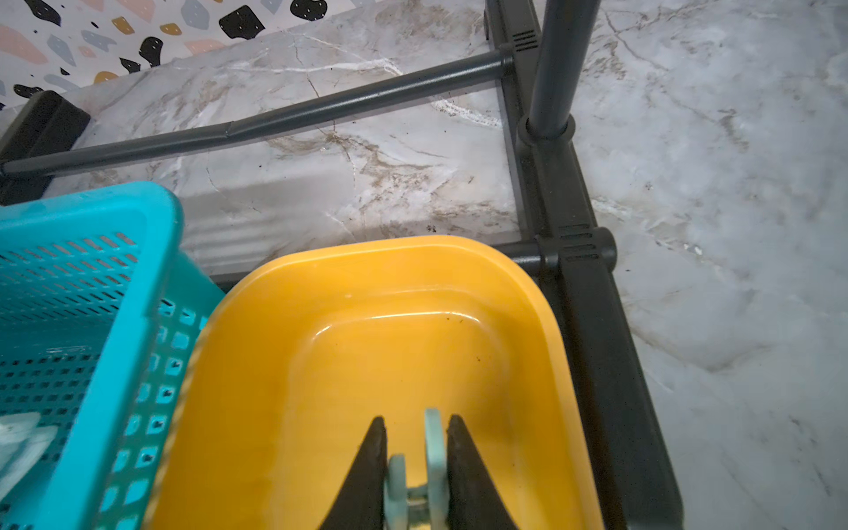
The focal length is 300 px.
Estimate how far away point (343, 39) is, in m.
0.34
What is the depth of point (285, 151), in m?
0.28
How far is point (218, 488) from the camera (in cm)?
13.6
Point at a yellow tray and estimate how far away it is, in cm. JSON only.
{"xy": [390, 328], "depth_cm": 18.7}
